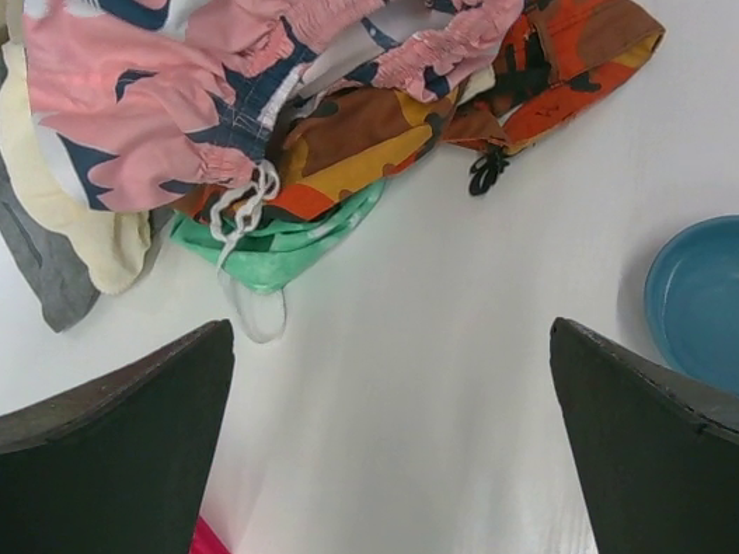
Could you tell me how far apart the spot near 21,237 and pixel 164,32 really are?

30.0 cm.

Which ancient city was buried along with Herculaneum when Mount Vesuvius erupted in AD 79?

Pompeii was buried by the eruption.

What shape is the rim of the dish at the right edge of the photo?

Round

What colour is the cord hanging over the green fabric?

The cord is white.

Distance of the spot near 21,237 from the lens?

46.8 cm.

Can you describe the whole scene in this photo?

A heap of crumpled fabric items, some patterned and some plain, lies on a pale surface near the top left. A dish sits partly in view on the right, and two dark gripper fingers reach in from the lower corners. A small bit of something bright also shows at the bottom edge.

